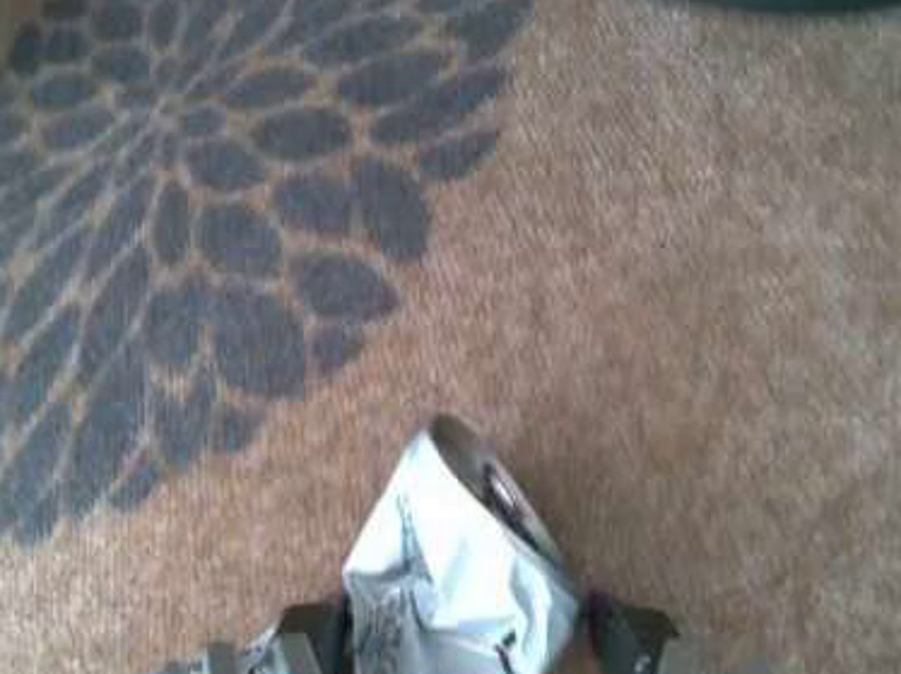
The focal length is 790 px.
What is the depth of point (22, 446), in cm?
31.4
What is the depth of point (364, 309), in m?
0.29
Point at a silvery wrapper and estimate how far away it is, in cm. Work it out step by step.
Position in the image: (463, 598)
Opposite edges: (342, 575), (558, 551)
Apparent size = √((558 - 342)² + (575 - 551)²) = 217 px
Physical size ≈ 5.7 cm
Distance from the camera = focal length · physical size / apparent size = 790 · 5.7 / 217 = 20.8 cm
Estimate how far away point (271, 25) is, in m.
0.41
